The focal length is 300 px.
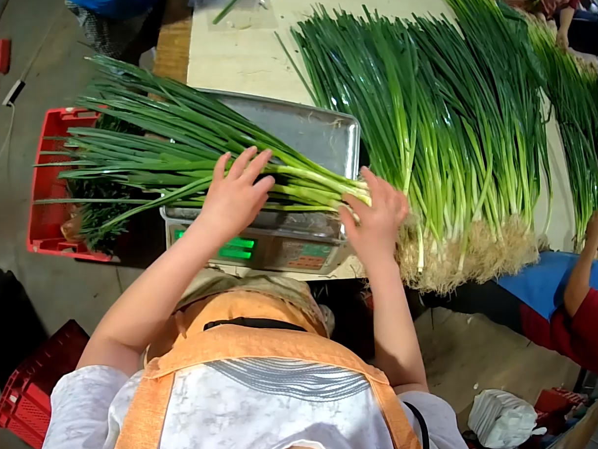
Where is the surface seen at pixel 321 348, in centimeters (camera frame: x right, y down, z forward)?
(2.4, 11.3, 26.4)

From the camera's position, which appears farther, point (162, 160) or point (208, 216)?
point (162, 160)

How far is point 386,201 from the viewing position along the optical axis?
0.448m

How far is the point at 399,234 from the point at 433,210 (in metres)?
0.103

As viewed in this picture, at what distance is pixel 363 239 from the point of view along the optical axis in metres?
0.444

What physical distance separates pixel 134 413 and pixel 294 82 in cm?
71.3

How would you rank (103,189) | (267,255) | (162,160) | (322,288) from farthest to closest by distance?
(322,288)
(103,189)
(267,255)
(162,160)

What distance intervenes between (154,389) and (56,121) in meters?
1.322

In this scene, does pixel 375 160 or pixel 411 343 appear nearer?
pixel 411 343

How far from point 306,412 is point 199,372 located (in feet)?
0.310

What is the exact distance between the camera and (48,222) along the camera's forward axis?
994mm

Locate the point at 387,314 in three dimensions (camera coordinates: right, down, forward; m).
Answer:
(0.135, 0.130, 0.426)

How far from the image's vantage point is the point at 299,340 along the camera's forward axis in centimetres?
27.2

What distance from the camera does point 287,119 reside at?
1.746 feet

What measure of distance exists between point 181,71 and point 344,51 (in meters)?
0.401

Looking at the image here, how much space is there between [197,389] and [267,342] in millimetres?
78

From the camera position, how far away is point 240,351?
0.231 metres

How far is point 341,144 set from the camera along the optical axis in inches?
22.05

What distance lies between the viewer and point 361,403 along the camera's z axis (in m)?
0.225

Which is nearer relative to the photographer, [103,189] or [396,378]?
[396,378]

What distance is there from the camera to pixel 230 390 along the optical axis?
204 mm

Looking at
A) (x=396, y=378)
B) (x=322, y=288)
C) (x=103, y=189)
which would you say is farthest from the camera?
(x=322, y=288)

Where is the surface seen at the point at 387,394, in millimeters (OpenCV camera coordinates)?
(89, 155, 243)
